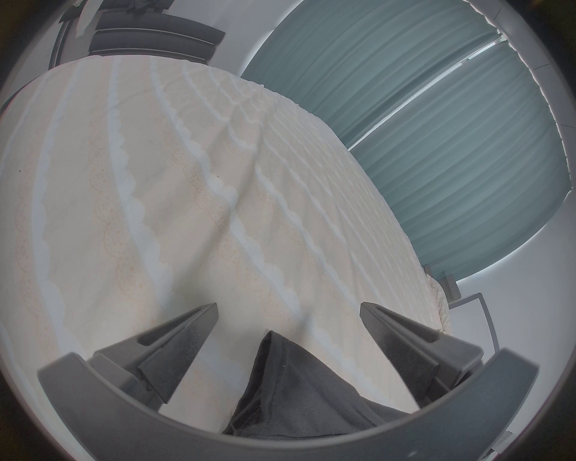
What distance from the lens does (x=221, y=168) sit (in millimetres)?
153

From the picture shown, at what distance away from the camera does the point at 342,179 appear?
0.442 m

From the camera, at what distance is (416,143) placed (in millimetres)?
932

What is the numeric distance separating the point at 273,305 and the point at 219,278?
5.0cm

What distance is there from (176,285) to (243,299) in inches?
1.93

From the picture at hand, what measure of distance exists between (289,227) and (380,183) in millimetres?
1397

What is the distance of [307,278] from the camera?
163 millimetres

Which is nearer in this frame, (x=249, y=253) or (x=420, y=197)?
(x=249, y=253)

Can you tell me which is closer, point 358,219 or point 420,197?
point 358,219

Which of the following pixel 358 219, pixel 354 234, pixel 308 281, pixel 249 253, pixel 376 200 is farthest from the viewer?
pixel 376 200

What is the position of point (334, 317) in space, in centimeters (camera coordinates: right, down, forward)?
(5.3, 9.9, 16.0)

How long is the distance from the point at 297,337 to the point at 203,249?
108mm

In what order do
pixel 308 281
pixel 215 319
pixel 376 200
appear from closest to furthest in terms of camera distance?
1. pixel 215 319
2. pixel 308 281
3. pixel 376 200

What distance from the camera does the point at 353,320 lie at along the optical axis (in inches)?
7.06

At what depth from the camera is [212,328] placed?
0.084 m

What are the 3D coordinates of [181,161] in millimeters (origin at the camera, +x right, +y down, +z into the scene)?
(-102, -66, 124)

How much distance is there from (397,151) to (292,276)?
4.792 ft

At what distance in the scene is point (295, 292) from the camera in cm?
14.4

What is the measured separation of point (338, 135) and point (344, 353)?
60.00 inches

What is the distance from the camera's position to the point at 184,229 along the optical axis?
4.04 inches

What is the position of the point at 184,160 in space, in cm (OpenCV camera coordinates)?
(-10.0, -6.9, 12.7)

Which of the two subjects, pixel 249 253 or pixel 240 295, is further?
pixel 249 253

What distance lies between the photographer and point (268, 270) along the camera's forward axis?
0.136m
